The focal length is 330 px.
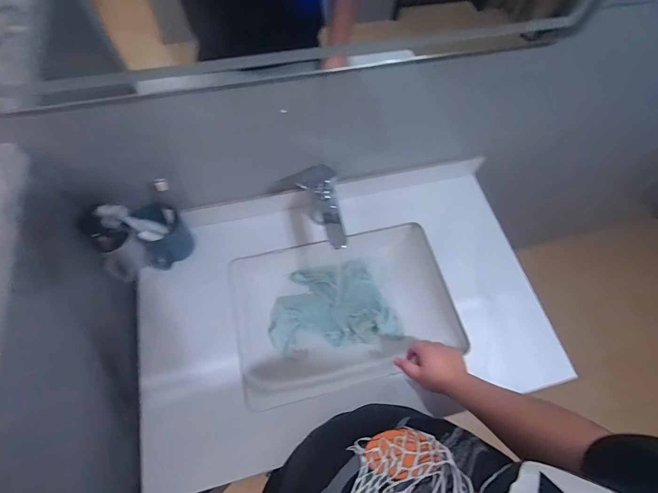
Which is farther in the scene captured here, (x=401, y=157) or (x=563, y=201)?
(x=401, y=157)

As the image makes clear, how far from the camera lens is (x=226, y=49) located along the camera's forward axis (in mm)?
888

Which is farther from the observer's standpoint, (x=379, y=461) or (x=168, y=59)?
(x=168, y=59)

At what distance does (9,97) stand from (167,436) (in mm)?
557

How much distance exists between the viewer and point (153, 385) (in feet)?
1.920

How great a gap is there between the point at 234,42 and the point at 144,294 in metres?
0.691

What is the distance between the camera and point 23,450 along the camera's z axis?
392 mm

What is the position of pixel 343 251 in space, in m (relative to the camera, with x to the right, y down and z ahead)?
(0.038, 0.014, 0.833)

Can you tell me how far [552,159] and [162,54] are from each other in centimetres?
212.8

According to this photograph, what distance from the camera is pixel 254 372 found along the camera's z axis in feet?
2.191

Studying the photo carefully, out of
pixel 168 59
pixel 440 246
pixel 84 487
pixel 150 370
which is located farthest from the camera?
pixel 168 59

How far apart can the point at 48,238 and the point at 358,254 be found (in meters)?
0.596

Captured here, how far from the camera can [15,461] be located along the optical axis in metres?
0.377

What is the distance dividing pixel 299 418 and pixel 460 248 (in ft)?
1.548

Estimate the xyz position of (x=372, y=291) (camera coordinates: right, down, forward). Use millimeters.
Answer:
(107, 109, 799)

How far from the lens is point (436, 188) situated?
722 millimetres

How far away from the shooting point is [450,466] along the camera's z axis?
30.1 cm

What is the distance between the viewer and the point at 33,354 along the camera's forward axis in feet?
1.425

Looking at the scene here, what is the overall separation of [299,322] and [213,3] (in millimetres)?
808

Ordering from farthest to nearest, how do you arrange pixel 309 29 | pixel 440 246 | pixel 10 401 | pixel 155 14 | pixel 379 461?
pixel 155 14 > pixel 309 29 > pixel 440 246 > pixel 10 401 > pixel 379 461

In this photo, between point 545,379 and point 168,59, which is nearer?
point 545,379

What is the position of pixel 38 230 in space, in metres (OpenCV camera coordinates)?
(-0.415, -0.023, 0.469)

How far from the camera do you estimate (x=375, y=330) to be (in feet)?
2.448
